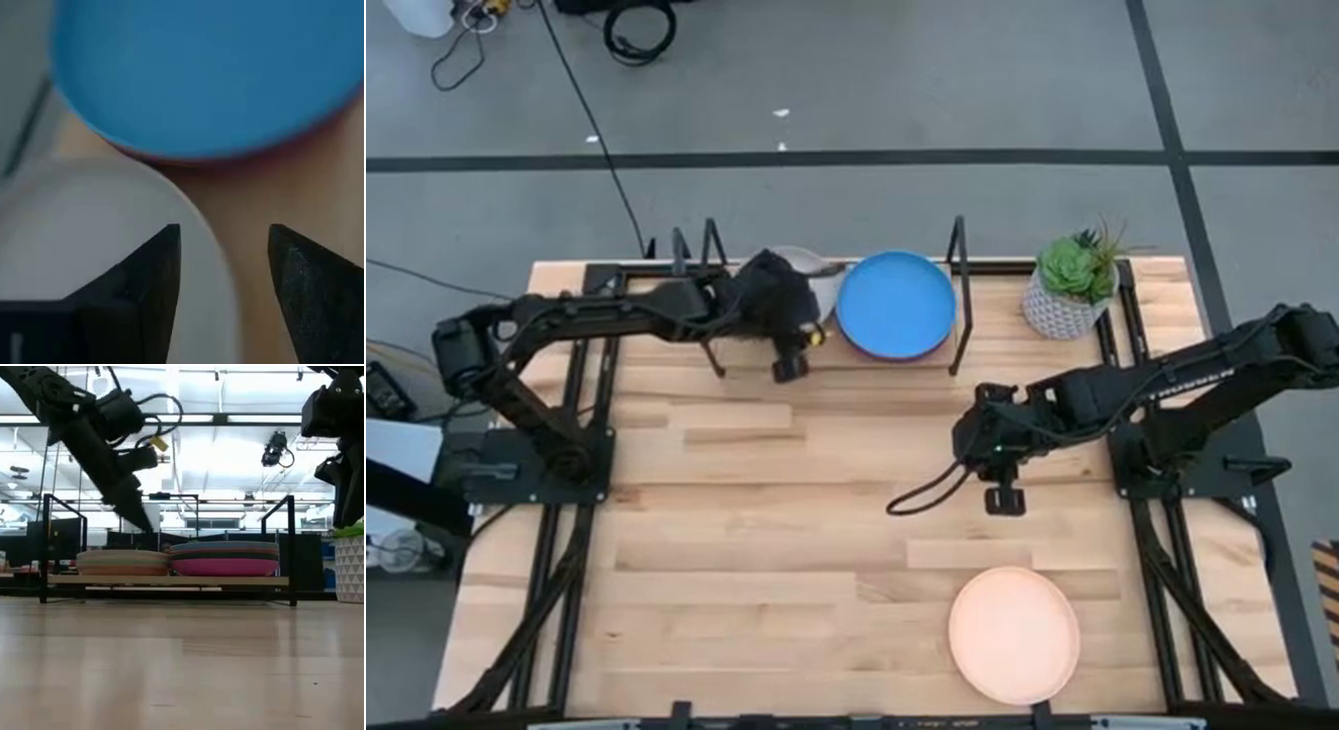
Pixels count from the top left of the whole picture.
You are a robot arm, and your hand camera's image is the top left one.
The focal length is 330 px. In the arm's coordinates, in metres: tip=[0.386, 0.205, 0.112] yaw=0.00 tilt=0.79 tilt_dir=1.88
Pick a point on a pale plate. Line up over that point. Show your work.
Pale plate: pixel (78, 254)
Spot straight below the gripper: (263, 274)
Gap right in the image ≈ -0.099 m
Gap up in the image ≈ 0.010 m
Image right, in the arm's axes = (cos(yaw), sin(yaw)) = (cos(0.00), sin(0.00)) = (1.000, 0.000)
Image up, in the arm's axes = (-sin(yaw), cos(yaw)) = (0.000, 1.000)
Move = gap right · image right + gap up · image up = -0.099 · (1.000, 0.000) + 0.010 · (0.000, 1.000) = (-0.099, 0.010) m
New position = tip + move = (0.386, 0.205) + (-0.099, 0.010) = (0.287, 0.215) m
Length of the move = √((-0.099)² + 0.010²) = 0.100 m
Lined up to begin with (within 0.02 m)? 0.100 ≥ 0.02, so no
